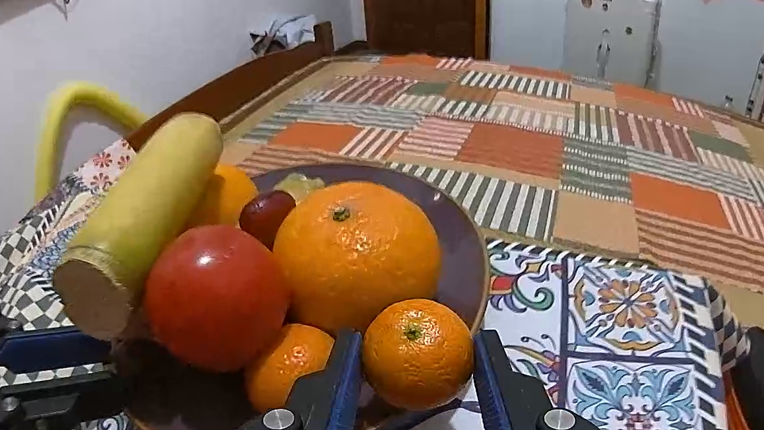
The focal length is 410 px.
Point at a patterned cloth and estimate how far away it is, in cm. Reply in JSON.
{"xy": [548, 156], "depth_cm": 68.6}
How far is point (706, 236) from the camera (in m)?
0.505
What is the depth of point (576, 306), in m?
0.191
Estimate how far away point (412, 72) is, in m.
1.078
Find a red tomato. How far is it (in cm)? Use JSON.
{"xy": [218, 293], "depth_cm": 10.9}
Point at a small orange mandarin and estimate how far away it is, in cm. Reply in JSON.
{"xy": [416, 347], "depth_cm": 10.9}
